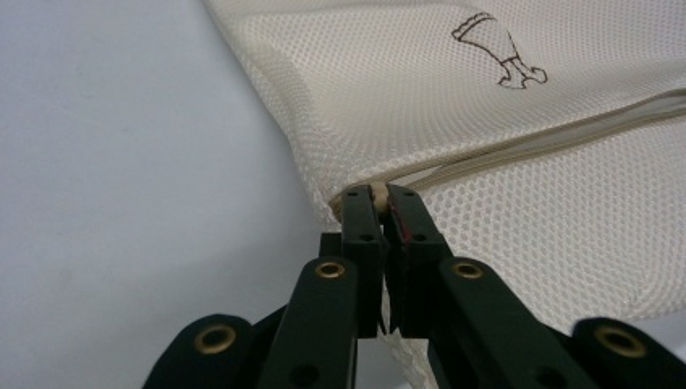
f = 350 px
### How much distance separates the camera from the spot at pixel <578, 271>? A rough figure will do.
Maybe 0.17 m.

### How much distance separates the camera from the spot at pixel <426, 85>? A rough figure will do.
Maybe 0.23 m.

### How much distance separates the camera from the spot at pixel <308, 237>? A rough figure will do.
Maybe 0.18 m.

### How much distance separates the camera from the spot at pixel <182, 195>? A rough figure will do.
Maybe 0.17 m.

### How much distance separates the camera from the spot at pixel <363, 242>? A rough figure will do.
Maybe 0.08 m.

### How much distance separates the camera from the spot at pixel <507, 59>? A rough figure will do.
Maybe 0.26 m.

